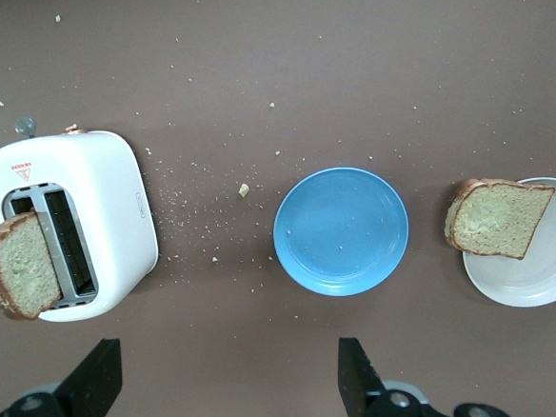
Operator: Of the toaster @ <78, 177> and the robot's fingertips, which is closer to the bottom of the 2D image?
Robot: The robot's fingertips.
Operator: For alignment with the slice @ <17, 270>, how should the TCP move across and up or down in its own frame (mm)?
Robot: Left: 237mm, down: 24mm.
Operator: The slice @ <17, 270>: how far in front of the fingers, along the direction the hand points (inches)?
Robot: 8.5in.
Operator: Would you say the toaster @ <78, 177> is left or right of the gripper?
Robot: Left.
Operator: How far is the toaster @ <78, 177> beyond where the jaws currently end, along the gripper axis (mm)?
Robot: 251mm.
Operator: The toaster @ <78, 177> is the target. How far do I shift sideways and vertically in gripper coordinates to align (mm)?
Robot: Left: 186mm, up: 72mm.
